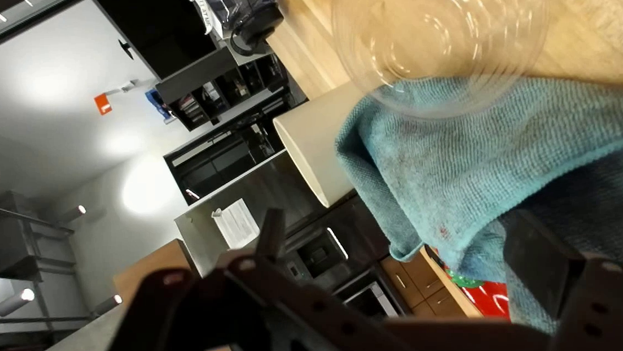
The z-distance from the camera to the cloth @ column 448, row 163 is twenty-two centimetres.
For the spot at pixel column 53, row 199 versus the white cup @ column 323, row 140, closer to the camera is the white cup @ column 323, row 140.
Comparing the spot at pixel column 569, row 158 with the spot at pixel column 188, row 133, the object at greater depth is the spot at pixel column 188, row 133.
When the spot at pixel column 84, row 202 and the spot at pixel column 597, row 76 are compared by distance to the camera, the closer is the spot at pixel column 597, row 76.
The direct distance between the cloth @ column 448, row 163 and the white cup @ column 323, row 140 works out to fourteen centimetres.
Along the camera's viewing axis, the spot at pixel column 590, row 193 is nineteen centimetres out.
The spot at pixel column 33, row 5 sits three hundred forty-one centimetres from the camera.
